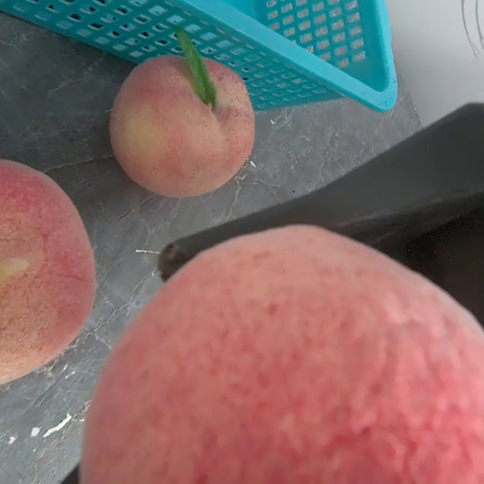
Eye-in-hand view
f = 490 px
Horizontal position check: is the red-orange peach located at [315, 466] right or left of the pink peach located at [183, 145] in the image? right
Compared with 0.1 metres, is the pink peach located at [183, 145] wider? no
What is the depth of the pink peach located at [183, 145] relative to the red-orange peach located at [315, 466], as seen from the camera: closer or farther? farther
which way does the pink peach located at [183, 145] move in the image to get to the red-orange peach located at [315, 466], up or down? down
